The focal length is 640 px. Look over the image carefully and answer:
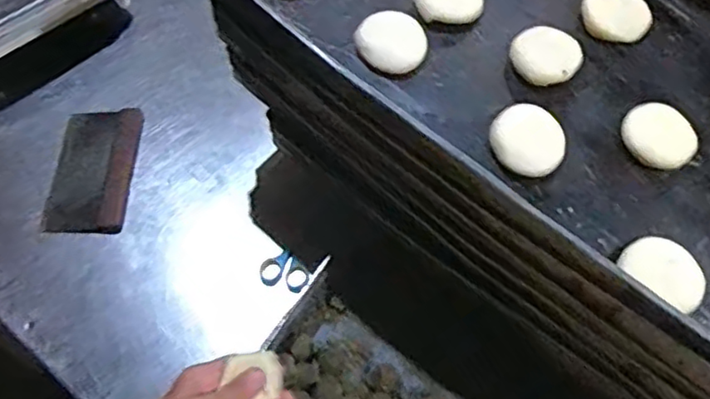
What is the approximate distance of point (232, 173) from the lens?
896mm

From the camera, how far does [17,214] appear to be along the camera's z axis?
87.4 cm

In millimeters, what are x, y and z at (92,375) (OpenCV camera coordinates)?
(-311, 208, 755)

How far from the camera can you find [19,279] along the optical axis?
2.723 ft

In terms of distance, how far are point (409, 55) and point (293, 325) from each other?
0.34 meters

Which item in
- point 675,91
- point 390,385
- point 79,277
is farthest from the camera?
point 79,277

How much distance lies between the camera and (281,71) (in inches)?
27.76

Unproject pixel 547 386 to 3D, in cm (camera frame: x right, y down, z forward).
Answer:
(21.3, 20.8, 70.8)

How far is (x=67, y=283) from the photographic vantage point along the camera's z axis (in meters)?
0.83

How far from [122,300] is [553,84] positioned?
573 mm

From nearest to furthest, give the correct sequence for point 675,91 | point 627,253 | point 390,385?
point 627,253 → point 675,91 → point 390,385

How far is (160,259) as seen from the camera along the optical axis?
32.83 inches

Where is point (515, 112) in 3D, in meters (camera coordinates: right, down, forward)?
(0.152, -0.082, 0.605)

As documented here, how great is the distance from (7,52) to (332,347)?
624 millimetres

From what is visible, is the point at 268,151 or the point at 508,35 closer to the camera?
the point at 508,35

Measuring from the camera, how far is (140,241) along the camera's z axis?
0.85m

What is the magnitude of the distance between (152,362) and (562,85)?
56.4 cm

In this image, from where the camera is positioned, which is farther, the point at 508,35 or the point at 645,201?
the point at 508,35

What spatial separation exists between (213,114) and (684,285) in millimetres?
662

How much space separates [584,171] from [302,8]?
33.3 cm

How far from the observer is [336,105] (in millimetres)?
657

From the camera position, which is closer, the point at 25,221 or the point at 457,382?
the point at 457,382

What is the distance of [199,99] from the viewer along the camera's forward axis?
963 mm
